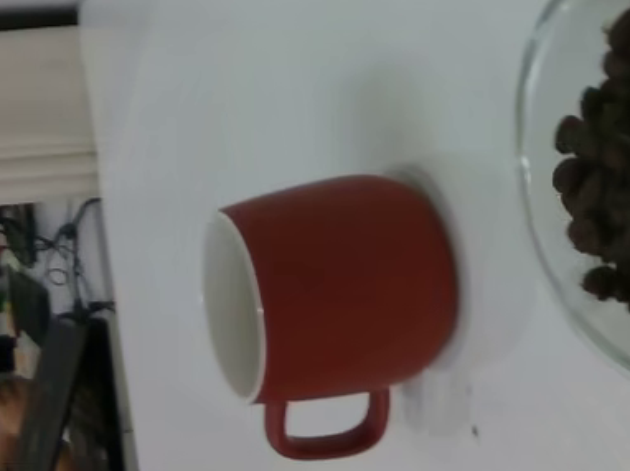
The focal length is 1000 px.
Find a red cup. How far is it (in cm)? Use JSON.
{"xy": [332, 289], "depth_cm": 38.7}
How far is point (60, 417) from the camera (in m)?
1.433
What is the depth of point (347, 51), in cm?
49.1
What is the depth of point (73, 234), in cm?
160.4
